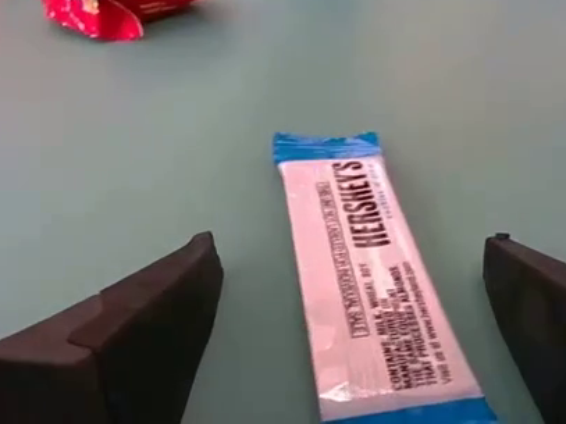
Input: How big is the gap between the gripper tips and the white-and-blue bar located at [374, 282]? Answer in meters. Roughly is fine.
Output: 0.01 m
